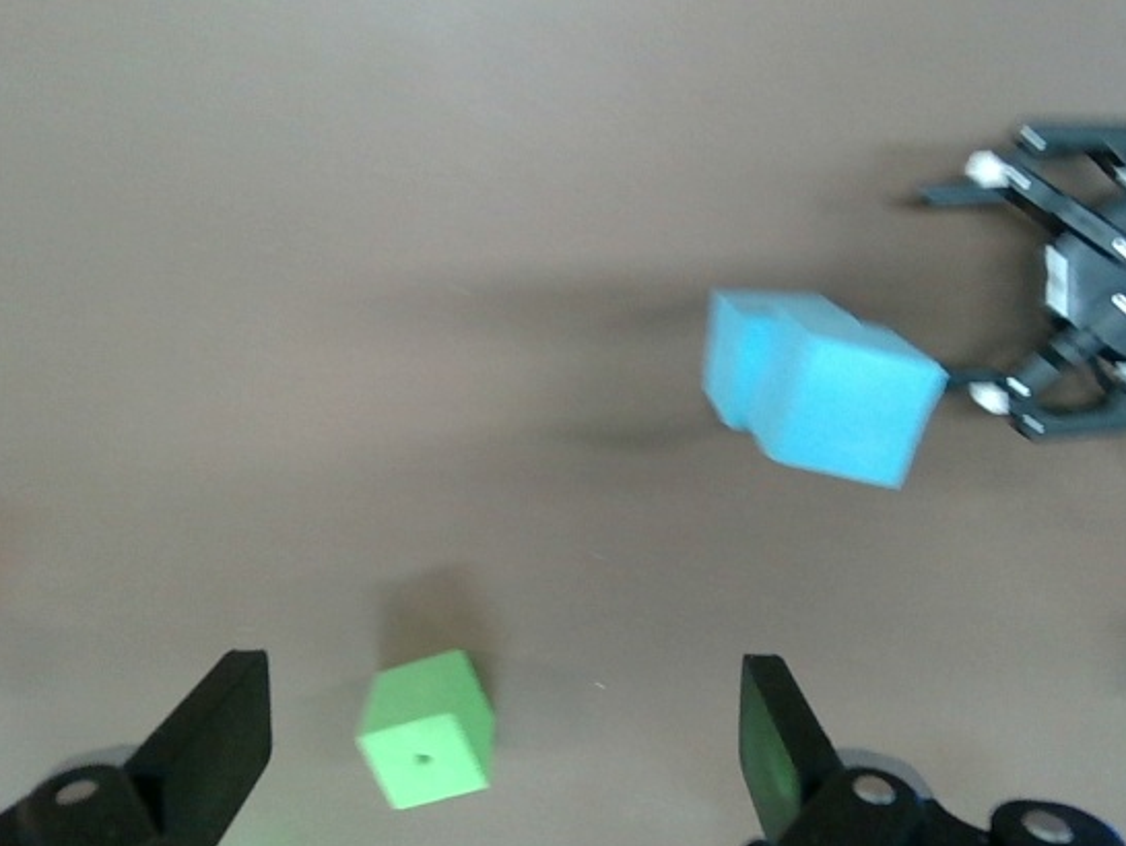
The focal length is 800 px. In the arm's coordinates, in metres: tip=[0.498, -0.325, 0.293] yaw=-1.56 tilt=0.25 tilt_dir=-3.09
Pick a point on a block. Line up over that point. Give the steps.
Block: pixel (425, 723)
Going straight down, the gripper lands at: (533, 299)
Gap right in the picture: about -0.070 m
Gap up in the picture: about -0.235 m
Picture right, in the arm's axes = (cos(yaw), sin(yaw)) = (cos(-1.56), sin(-1.56)) = (0.011, -1.000)
Picture up, in the arm's axes = (-sin(yaw), cos(yaw)) = (1.000, 0.011)
Move = gap right * picture right + gap up * picture up = -0.070 * (0.011, -1.000) + (-0.235) * (1.000, 0.011) = (-0.236, 0.067) m
Target = tip + move = (0.498, -0.325) + (-0.236, 0.067) = (0.262, -0.258) m
Length of the move = sqrt((-0.236)^2 + 0.067^2) = 0.245 m
Already lined up (within 0.02 m)? 0.245 >= 0.02, so no
